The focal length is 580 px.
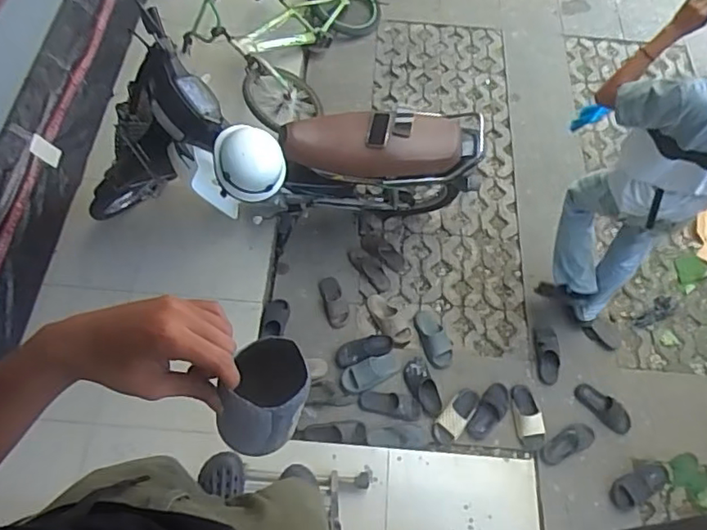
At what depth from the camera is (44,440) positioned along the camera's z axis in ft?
6.982

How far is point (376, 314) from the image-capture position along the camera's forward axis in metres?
2.533

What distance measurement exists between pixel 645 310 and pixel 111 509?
8.430 ft

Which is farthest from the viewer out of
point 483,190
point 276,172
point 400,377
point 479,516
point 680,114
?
point 483,190

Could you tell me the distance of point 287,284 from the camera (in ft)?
8.544

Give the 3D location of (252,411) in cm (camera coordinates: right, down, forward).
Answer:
(-8.4, 12.2, 48.0)

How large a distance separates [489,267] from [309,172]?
3.254 feet

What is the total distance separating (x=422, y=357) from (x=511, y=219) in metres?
0.883

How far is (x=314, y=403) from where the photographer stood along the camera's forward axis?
2336 millimetres

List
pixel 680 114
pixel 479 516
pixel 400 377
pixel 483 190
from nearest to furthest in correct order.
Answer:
pixel 680 114 < pixel 479 516 < pixel 400 377 < pixel 483 190

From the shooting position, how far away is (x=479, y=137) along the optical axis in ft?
7.372

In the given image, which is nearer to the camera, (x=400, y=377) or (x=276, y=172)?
(x=276, y=172)

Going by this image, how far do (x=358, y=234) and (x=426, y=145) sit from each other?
1.983 feet

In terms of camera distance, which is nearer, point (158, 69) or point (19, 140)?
point (158, 69)

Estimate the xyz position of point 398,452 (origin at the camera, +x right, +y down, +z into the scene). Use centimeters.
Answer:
(17.3, 72.8, 224.5)

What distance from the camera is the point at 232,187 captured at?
1.848 m

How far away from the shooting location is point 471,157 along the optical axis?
218.0 cm

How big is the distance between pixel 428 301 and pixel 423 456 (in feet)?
2.249

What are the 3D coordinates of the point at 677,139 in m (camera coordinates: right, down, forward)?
(0.917, -0.356, 1.640)

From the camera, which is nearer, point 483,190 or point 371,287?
point 371,287

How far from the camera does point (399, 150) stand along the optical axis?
7.151 feet

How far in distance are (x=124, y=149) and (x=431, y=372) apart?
147.6cm

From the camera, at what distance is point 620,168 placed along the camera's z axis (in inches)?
75.87
